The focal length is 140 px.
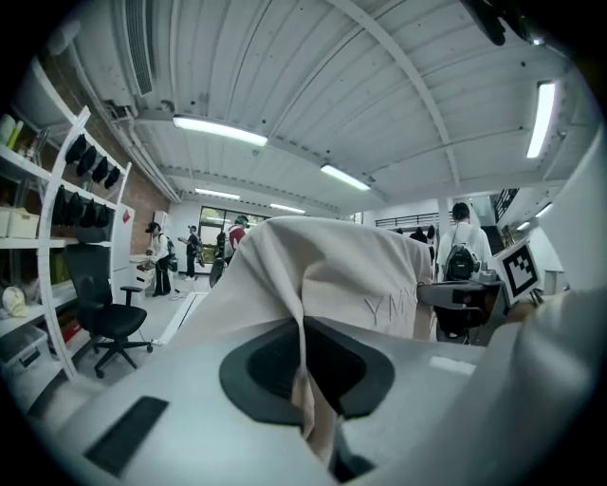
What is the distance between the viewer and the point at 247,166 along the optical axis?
2.904 m

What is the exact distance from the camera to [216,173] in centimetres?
311.6

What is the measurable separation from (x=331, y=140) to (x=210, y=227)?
4455 mm

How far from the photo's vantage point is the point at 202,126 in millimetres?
1231

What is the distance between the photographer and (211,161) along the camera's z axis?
102.94 inches

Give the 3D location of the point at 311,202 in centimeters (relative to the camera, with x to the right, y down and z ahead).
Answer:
(30.8, -143.4, 478.2)

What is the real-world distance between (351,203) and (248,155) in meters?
3.492

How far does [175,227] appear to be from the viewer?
378.5cm

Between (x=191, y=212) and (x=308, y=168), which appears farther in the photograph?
(x=191, y=212)

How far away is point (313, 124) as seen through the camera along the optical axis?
5.628ft

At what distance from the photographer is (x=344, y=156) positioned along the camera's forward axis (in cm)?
237.9

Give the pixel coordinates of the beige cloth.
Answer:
(323, 275)

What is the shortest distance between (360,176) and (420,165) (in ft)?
4.272

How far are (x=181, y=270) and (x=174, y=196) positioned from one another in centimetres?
239.4

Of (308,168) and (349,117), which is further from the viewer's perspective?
(308,168)

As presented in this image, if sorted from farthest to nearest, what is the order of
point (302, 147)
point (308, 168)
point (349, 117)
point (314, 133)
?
point (308, 168)
point (302, 147)
point (314, 133)
point (349, 117)

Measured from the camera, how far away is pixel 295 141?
210.8cm

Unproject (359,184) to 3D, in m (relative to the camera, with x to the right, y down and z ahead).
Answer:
(1.128, -1.180, 2.591)
